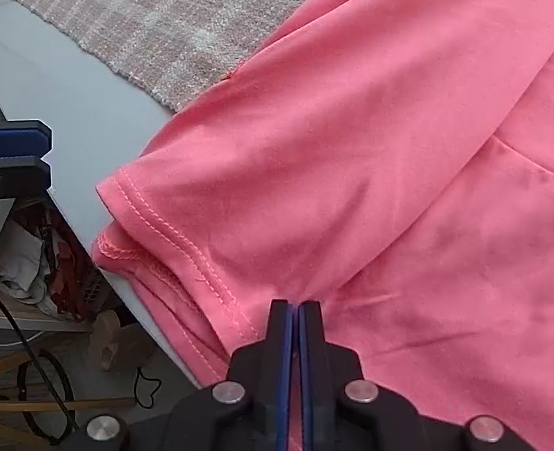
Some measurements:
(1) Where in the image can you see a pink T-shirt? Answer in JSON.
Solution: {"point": [524, 94]}
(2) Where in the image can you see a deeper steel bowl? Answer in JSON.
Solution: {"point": null}
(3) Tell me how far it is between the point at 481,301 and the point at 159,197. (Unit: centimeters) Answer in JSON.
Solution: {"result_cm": 11.2}
